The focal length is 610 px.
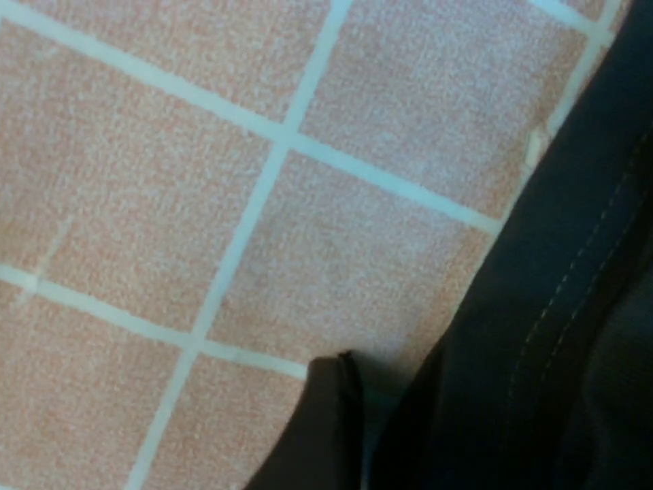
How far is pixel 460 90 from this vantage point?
0.110m

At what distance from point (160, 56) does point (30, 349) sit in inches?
2.13

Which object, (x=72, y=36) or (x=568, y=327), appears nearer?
(x=72, y=36)

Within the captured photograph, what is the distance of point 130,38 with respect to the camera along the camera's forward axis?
9.4 centimetres

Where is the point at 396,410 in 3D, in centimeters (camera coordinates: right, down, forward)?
(1.4, 3.3, 12.3)

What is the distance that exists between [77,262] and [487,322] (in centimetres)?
7.6

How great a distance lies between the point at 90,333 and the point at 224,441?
33 mm

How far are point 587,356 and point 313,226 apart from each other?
0.057 metres

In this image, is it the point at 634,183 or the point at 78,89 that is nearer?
the point at 78,89

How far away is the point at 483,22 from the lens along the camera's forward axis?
108 millimetres

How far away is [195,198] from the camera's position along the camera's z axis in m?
0.103

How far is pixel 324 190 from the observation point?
108 mm

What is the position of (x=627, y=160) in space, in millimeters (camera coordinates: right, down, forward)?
(55, -15, 117)

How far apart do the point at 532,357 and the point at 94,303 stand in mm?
81

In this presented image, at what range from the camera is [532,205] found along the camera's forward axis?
118 mm

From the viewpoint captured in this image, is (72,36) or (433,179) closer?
(72,36)

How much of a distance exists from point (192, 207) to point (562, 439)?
0.083m

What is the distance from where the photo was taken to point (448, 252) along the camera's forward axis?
11.8 cm

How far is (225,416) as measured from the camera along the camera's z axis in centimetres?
11.5

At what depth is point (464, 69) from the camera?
0.109 m

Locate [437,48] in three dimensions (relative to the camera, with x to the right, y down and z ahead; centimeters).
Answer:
(1.9, -3.4, 10.7)
